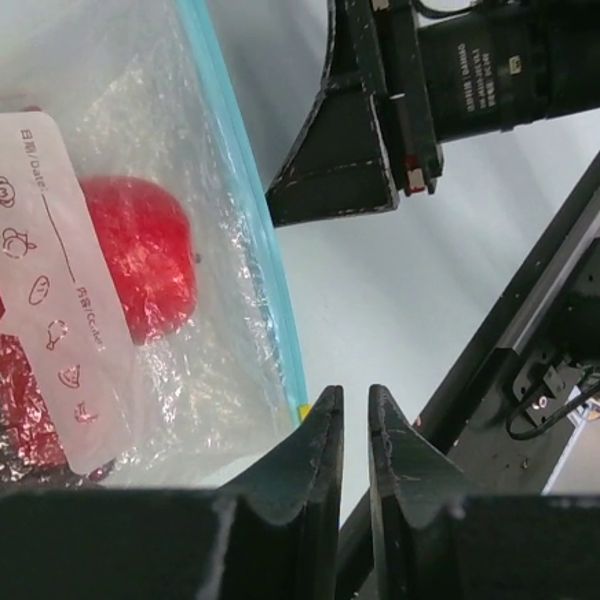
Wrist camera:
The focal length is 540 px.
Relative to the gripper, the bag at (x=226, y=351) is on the left.
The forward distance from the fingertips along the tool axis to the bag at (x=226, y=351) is 12 centimetres.
